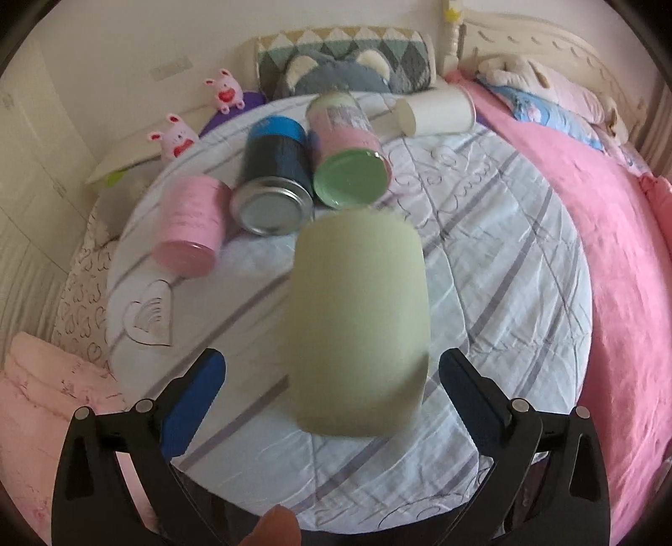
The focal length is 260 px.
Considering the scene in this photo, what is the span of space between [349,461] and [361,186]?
20.1 centimetres

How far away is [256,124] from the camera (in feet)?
0.710

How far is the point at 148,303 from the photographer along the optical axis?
187 millimetres

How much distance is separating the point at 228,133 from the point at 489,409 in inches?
16.50

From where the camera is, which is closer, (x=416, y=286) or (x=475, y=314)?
(x=416, y=286)

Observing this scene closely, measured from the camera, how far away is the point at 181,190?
0.578 feet

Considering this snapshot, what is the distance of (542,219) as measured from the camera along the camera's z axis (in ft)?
0.664

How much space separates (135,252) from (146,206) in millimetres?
77

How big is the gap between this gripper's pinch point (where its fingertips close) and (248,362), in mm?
65

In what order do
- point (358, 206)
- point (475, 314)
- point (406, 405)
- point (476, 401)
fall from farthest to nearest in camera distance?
point (358, 206), point (475, 314), point (406, 405), point (476, 401)

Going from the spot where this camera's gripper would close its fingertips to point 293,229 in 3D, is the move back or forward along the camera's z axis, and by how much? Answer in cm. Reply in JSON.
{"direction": "forward", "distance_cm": 7.6}

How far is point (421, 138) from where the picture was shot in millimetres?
278

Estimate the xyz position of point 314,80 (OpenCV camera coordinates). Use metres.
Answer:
(-0.053, -0.658, 0.680)

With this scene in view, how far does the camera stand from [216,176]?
26.8 centimetres

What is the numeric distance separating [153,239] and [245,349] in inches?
4.45

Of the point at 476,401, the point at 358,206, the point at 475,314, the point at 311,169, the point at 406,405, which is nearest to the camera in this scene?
the point at 476,401

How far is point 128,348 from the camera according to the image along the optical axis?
168 mm

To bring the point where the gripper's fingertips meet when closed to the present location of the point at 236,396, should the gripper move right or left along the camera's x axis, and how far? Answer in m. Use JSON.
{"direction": "left", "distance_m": 0.061}

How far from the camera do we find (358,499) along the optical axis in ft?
0.369

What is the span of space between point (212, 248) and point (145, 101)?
1523mm

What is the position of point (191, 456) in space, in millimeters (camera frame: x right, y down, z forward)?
(-96, 125, 128)

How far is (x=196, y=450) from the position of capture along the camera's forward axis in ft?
0.427

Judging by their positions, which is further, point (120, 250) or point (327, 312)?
point (120, 250)

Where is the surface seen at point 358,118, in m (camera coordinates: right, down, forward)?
(0.025, -0.144, 0.203)

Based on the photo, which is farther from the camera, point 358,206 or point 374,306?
point 358,206

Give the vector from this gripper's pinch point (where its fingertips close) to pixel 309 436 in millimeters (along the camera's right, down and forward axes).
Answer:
(-12, 62, 5)

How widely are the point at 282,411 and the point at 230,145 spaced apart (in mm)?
324
